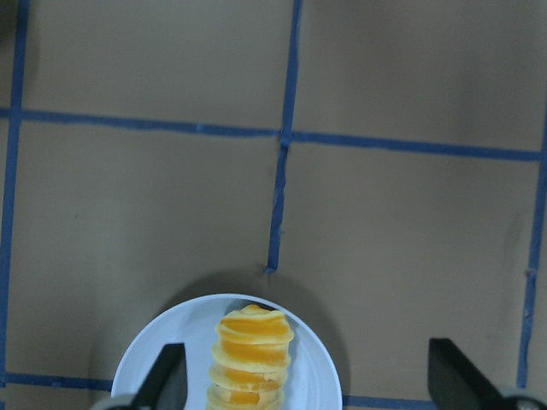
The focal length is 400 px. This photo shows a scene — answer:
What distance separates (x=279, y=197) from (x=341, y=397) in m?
0.183

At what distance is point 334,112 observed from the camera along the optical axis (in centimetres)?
36.1

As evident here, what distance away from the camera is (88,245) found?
36.2 centimetres

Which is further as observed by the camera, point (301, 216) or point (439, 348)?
point (301, 216)

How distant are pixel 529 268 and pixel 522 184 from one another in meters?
0.080

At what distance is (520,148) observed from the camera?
36.5 cm

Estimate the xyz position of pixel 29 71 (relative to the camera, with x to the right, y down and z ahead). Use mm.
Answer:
(-225, -119, 355)

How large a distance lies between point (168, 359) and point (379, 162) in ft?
0.930

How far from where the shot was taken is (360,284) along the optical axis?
1.201 feet

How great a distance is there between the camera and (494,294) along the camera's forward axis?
0.368 meters

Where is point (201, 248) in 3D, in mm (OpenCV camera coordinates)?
(-71, 43, 363)

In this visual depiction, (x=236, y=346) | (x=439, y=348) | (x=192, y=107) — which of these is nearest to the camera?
(x=439, y=348)

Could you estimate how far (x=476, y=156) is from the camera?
36.4 centimetres

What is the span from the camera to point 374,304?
1.204 feet

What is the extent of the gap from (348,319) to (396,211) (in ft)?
0.361

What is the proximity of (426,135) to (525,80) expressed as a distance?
105mm

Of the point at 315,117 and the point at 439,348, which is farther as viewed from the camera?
the point at 315,117

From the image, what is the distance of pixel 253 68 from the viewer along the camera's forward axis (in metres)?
0.358

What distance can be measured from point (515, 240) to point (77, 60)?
435mm

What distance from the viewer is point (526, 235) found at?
1.205 ft

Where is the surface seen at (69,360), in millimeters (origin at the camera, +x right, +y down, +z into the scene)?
(-193, 147, 364)

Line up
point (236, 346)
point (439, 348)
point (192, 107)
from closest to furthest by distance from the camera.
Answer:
point (439, 348) → point (236, 346) → point (192, 107)

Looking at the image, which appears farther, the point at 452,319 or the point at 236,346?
the point at 452,319
